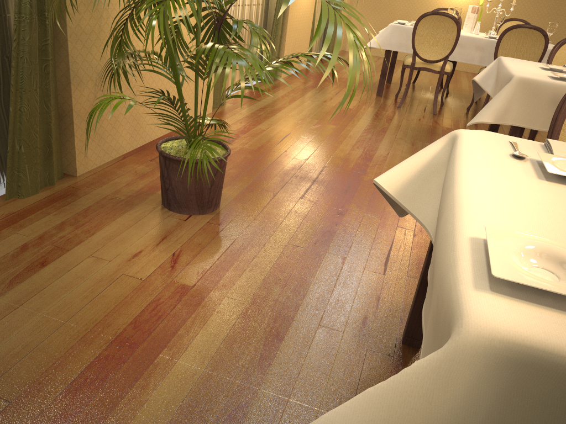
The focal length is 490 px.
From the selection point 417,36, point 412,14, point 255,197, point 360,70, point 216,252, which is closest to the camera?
point 216,252

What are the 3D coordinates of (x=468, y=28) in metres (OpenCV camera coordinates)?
(2.07, -2.03, 5.44)

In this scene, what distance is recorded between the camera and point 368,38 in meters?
8.45

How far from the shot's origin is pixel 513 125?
2684 mm

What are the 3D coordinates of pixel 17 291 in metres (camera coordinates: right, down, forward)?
(-0.91, 0.27, 1.68)

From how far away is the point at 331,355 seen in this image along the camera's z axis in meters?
1.59

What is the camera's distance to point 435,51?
4.74 meters

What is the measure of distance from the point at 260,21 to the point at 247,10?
393 mm

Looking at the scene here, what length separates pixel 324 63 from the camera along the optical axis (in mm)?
7031

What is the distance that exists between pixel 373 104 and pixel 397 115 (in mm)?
414

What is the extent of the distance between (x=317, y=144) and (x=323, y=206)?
1.06m

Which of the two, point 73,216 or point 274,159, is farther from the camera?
point 274,159

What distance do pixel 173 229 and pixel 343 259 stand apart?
77cm

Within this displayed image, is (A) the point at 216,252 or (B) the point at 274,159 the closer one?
(A) the point at 216,252

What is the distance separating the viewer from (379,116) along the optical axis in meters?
4.58

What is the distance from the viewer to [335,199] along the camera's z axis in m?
2.73

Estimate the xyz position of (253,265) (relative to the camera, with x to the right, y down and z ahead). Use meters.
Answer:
(-0.12, 0.22, 2.01)

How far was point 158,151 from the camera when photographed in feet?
7.35

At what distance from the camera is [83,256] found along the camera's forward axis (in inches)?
75.3

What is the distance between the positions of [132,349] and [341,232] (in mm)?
1190

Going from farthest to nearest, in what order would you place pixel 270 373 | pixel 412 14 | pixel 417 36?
pixel 412 14
pixel 417 36
pixel 270 373

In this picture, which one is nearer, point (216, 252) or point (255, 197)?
point (216, 252)

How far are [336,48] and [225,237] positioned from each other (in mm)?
969
